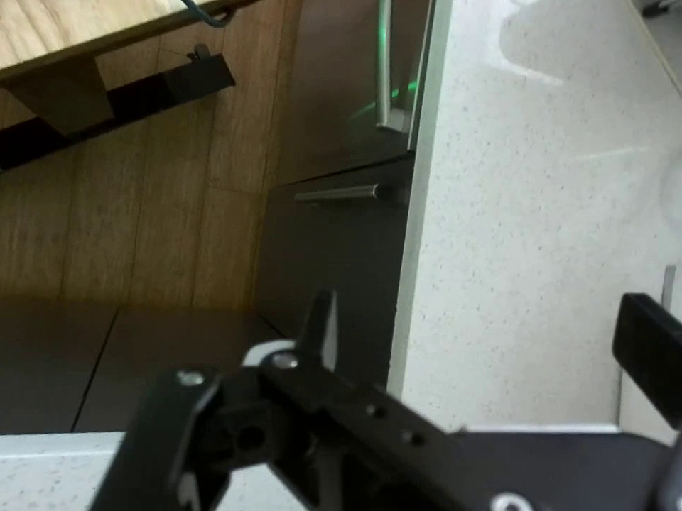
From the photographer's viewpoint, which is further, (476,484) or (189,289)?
(189,289)

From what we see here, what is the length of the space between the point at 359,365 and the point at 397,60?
0.334 m

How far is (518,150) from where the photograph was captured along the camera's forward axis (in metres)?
0.490

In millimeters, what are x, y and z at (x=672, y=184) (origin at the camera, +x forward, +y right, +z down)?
(561, 372, -80)

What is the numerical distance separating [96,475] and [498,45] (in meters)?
0.483

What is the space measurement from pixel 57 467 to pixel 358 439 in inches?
14.74

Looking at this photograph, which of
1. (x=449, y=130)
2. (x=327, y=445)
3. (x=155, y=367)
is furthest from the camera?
(x=155, y=367)

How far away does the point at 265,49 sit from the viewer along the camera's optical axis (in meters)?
1.323

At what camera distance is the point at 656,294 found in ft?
1.875

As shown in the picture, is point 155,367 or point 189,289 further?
point 189,289

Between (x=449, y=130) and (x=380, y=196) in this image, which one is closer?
(x=449, y=130)

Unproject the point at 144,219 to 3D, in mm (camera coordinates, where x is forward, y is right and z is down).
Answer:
(1266, -460, -85)

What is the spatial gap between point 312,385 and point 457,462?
40 mm

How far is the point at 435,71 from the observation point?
467 millimetres

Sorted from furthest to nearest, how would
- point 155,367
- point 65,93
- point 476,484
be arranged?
point 65,93 → point 155,367 → point 476,484

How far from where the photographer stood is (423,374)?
481mm

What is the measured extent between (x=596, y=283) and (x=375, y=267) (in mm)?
238

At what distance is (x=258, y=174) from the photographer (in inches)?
52.82

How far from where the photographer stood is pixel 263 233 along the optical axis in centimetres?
129.8

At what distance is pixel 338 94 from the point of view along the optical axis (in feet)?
2.602

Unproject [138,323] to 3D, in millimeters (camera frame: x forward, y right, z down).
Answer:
(992, -371, 127)

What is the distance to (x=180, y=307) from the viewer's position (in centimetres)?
126.4

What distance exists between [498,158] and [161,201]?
0.977m
